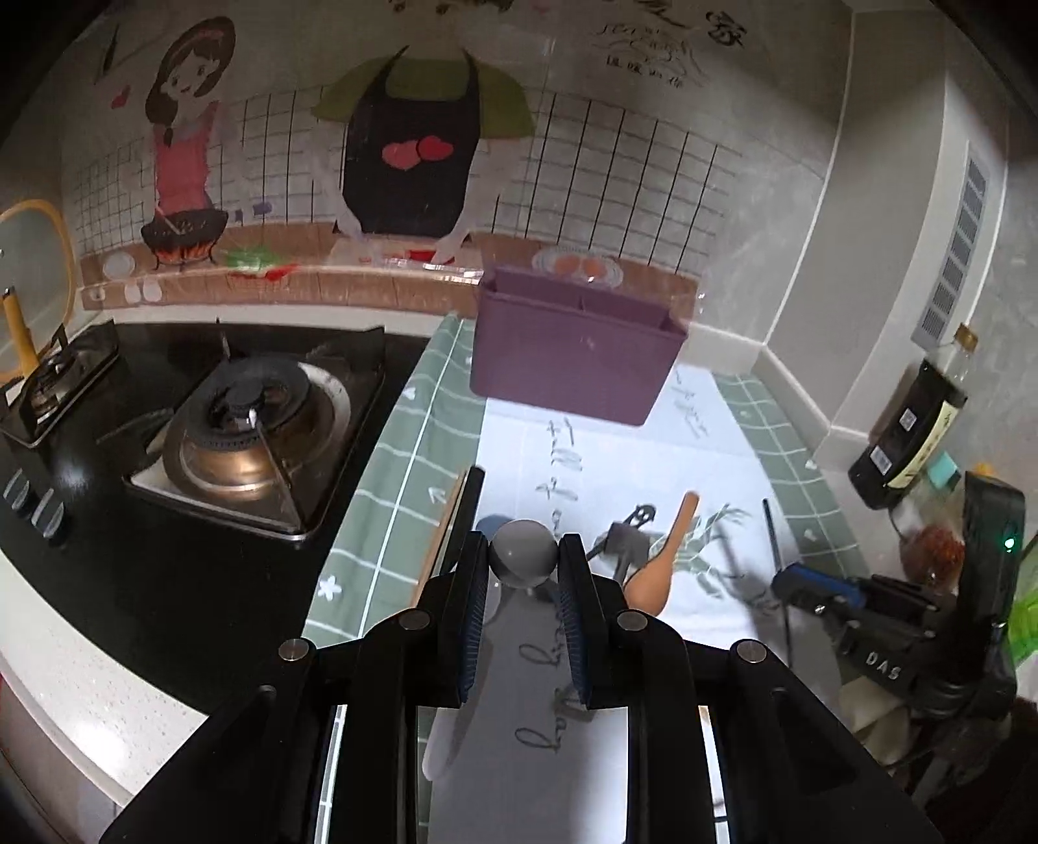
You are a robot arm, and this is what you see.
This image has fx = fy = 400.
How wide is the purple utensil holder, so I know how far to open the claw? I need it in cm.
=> 18.0 centimetres.
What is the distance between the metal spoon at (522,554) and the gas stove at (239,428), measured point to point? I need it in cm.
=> 25.9 centimetres.
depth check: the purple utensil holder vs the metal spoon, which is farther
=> The purple utensil holder.
